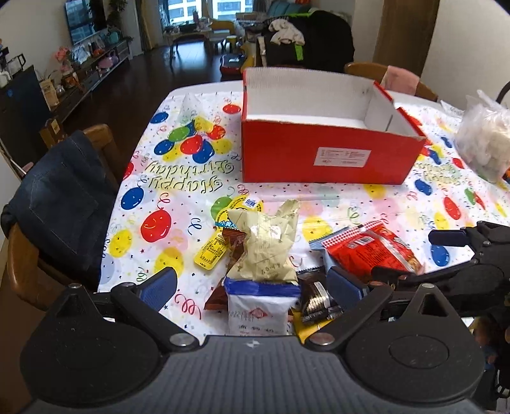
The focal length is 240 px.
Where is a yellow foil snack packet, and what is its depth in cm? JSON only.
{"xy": [264, 260], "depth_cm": 19.1}
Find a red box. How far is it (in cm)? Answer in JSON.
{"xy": [310, 125], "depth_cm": 26.9}
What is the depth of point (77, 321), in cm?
5.6
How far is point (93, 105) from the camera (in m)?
2.148
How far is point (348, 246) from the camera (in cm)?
25.6
